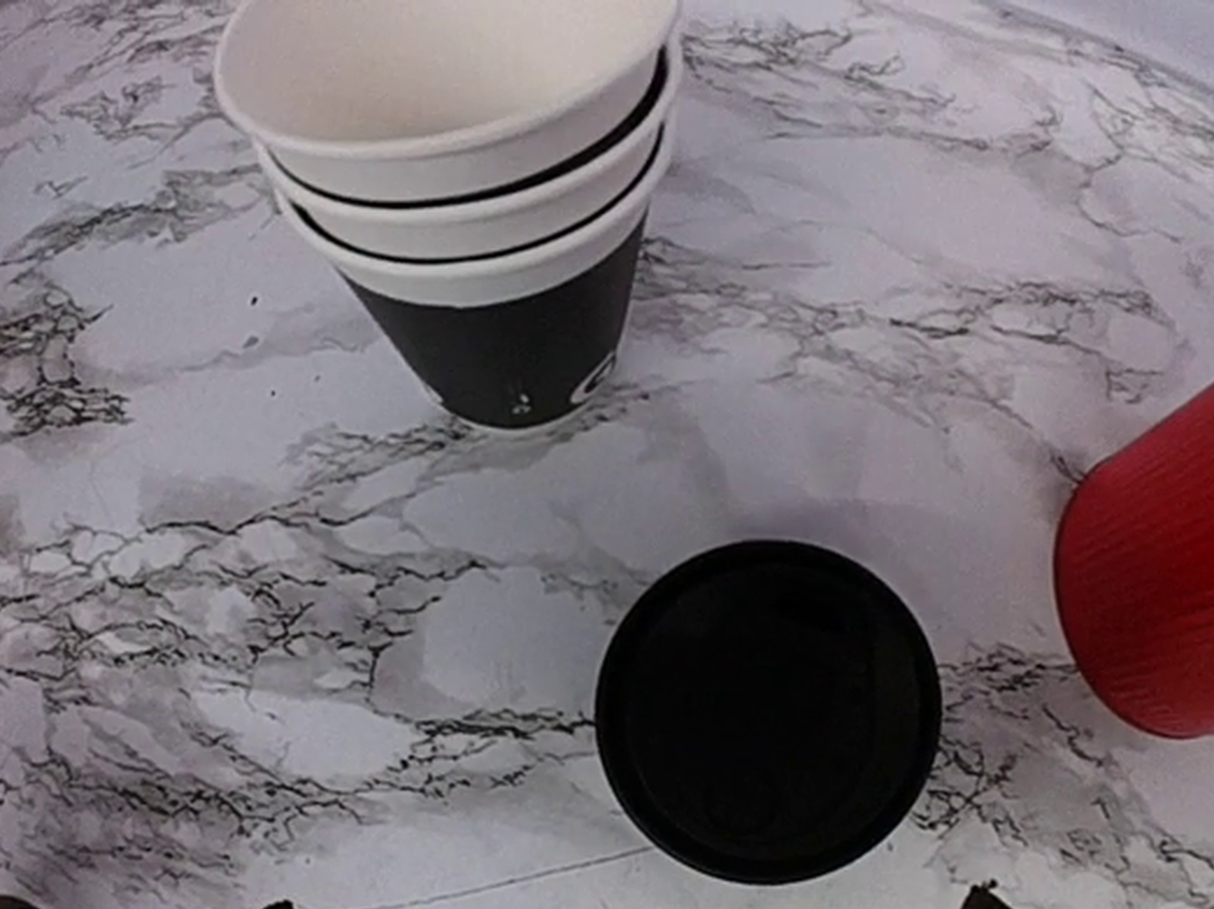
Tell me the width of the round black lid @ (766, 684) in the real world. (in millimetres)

~86 mm.

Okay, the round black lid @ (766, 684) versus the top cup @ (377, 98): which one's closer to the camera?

The top cup.

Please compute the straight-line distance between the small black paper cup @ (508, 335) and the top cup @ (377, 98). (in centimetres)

~6 cm.

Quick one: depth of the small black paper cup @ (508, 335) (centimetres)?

~18 cm.

